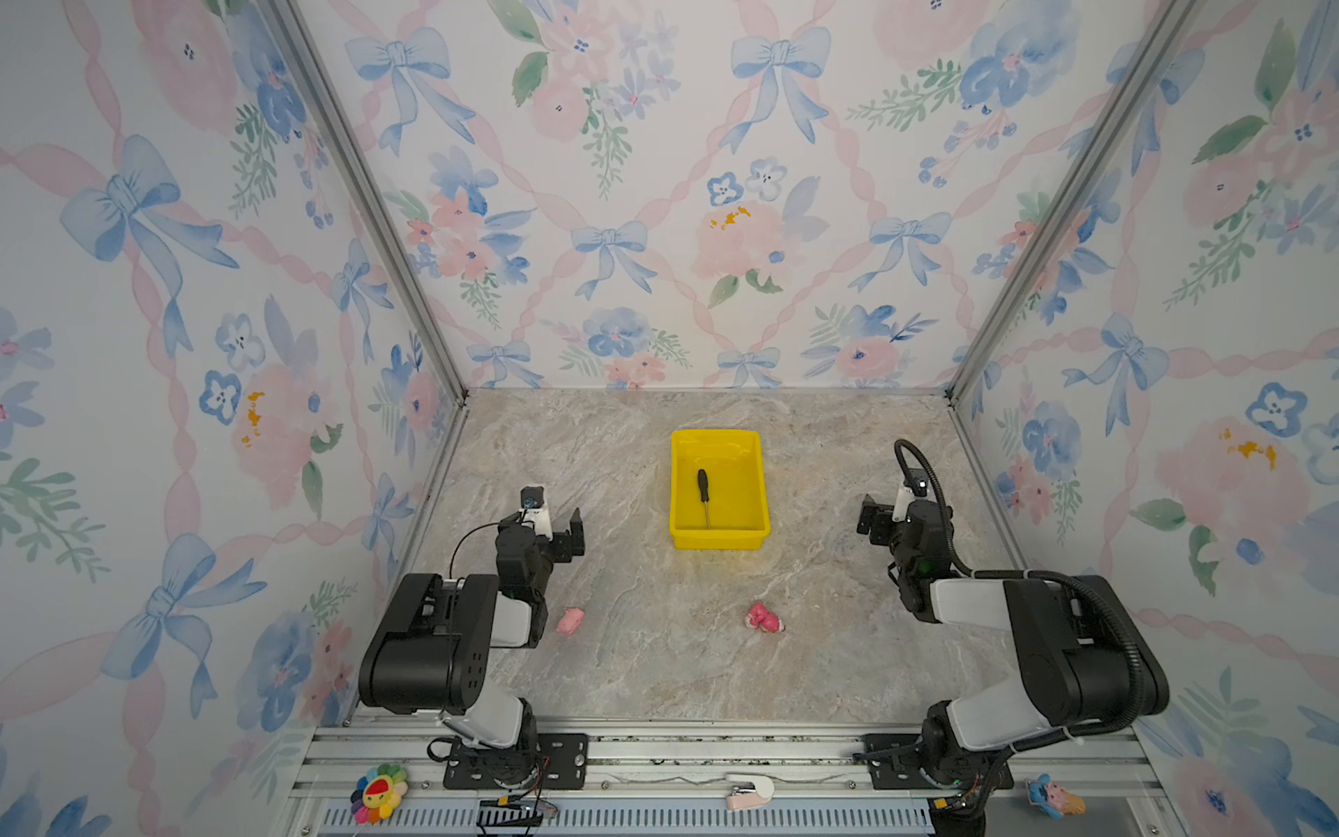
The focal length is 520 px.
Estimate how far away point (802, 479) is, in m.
1.077
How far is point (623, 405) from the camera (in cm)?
120.7
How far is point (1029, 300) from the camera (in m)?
1.011
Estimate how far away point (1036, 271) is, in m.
0.975
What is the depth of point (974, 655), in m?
0.855
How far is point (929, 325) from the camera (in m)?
1.115
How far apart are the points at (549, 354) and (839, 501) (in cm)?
70.4
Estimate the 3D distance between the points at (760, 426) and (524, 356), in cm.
55.7
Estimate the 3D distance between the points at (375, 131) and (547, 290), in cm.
36.4
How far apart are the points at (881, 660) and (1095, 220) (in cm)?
80.0
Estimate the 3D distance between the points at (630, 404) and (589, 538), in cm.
35.1
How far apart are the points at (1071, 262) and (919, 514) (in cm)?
56.1
